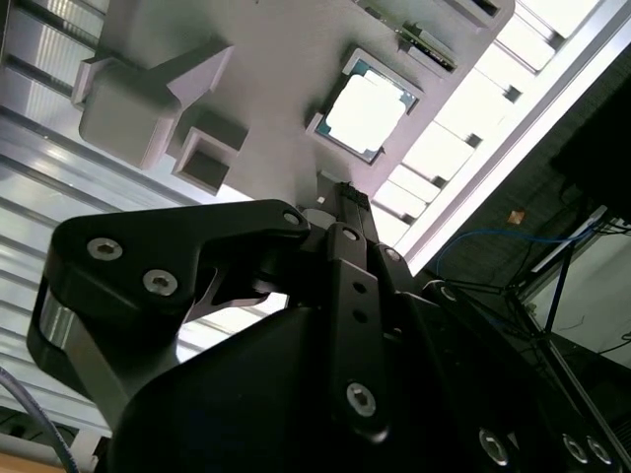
Which has the larger distance to the camera, pixel (64, 331) or the cpu seen at (367, 109)?
The cpu seen at (367, 109).
What's the distance to pixel (568, 338) from the camera position?
~137.9 centimetres.
Find the depth of pixel (491, 436).
~6.8 centimetres.
What's the straight distance from pixel (513, 88) over to the cpu seen at (367, 109)?
~10.7 centimetres.
If I'm looking through this camera, how far away is pixel (185, 241)?
~8.8 centimetres.
is pixel (513, 88) further away than 16 centimetres from cam
Yes.
